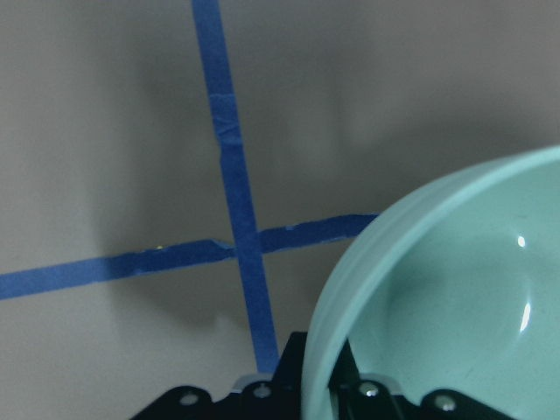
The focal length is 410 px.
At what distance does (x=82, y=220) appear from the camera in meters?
0.162

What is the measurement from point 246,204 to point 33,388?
117 millimetres

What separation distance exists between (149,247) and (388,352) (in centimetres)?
11.2

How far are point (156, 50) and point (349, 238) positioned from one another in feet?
0.356

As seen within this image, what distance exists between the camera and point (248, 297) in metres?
0.176

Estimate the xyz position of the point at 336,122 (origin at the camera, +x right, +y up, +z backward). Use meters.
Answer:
(0.020, 0.035, -0.167)

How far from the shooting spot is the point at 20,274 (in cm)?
16.3

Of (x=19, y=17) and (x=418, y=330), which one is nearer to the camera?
(x=19, y=17)

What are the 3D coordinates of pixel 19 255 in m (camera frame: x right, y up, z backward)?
(-0.106, -0.019, -0.161)

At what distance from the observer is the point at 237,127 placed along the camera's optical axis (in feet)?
0.536

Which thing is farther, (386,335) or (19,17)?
(386,335)

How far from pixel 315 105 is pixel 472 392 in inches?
5.62

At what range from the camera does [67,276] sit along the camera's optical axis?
166mm

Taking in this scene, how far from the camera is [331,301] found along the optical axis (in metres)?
0.140

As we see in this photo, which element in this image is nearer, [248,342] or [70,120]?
[70,120]

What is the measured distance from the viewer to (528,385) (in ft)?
0.588

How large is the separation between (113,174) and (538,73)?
0.183 metres

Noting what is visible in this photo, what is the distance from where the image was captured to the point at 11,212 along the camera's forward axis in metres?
0.158

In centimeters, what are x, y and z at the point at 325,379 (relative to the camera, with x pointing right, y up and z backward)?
(1.1, -4.9, -11.8)

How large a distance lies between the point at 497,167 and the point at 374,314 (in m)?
0.077

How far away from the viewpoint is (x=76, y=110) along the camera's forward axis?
0.155 meters
